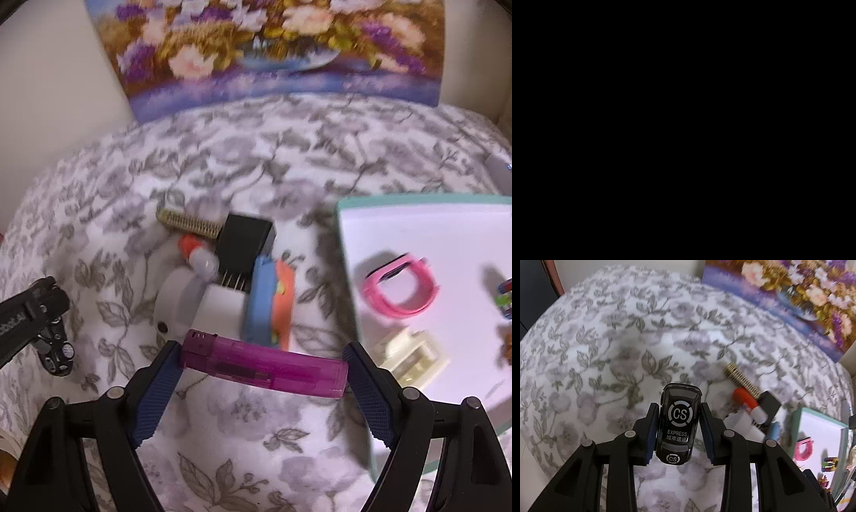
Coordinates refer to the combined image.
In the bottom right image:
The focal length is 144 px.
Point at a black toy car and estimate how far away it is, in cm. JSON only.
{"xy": [678, 434], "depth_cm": 9.6}
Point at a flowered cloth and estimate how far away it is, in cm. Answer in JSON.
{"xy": [596, 361], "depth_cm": 26.1}
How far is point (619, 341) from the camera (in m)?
0.282
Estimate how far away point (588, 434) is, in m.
0.195
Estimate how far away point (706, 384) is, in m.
0.249
